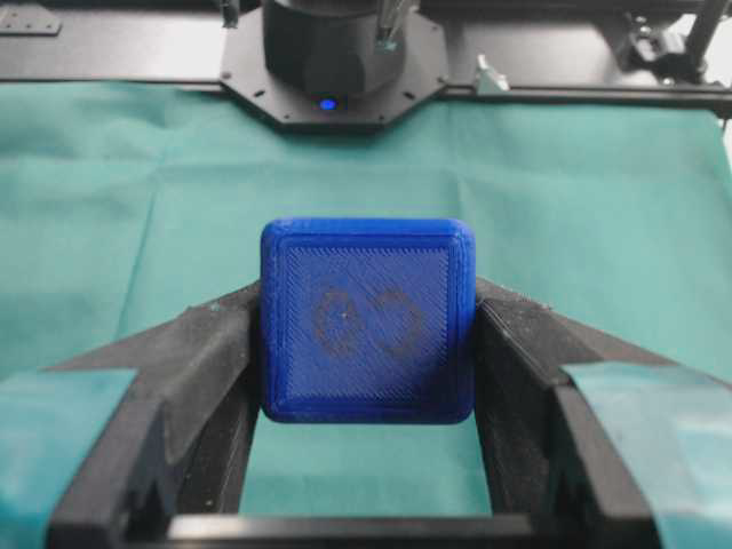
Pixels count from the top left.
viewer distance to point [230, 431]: 0.136m
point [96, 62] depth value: 0.669m
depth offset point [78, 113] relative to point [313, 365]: 0.472m
